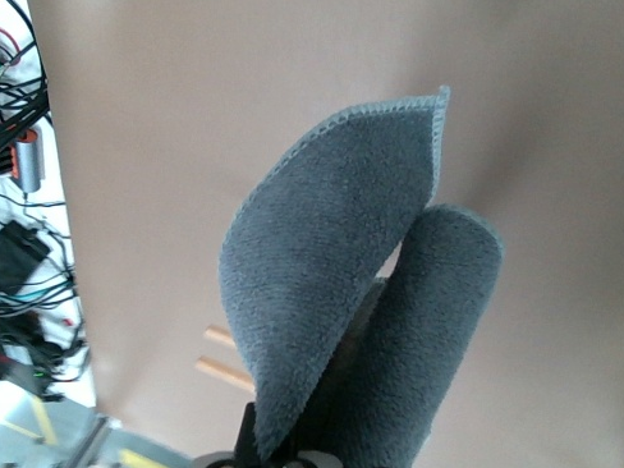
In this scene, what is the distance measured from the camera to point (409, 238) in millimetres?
206

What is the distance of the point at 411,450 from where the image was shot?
167 millimetres

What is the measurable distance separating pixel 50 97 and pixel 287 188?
0.567 meters

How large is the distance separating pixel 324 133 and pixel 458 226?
72mm

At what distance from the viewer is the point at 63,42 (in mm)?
548

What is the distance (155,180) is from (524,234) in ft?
1.464

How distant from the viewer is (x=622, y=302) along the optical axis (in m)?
0.531

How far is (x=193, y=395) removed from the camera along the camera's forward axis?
96.0cm

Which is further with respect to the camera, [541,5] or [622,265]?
[622,265]

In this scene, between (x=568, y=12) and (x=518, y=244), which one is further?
(x=518, y=244)

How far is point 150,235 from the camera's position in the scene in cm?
70.7

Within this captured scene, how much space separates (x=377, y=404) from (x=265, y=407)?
5.0 centimetres

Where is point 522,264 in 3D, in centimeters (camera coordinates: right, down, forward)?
(23.1, 3.3, 54.4)

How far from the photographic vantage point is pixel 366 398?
16.7 cm

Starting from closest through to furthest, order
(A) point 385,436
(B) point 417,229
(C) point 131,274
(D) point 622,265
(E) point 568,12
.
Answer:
1. (A) point 385,436
2. (B) point 417,229
3. (E) point 568,12
4. (D) point 622,265
5. (C) point 131,274

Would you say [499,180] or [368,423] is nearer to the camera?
[368,423]

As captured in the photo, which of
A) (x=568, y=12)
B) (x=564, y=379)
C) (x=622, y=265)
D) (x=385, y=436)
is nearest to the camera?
(x=385, y=436)

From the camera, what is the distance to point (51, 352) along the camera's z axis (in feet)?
3.261

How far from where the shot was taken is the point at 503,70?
429mm

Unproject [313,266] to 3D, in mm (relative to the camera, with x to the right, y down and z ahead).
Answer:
(1, 10, 147)

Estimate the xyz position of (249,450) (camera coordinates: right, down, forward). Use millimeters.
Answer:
(-16, 56, 127)

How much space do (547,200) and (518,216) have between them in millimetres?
33

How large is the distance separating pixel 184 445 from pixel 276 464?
113.3 centimetres
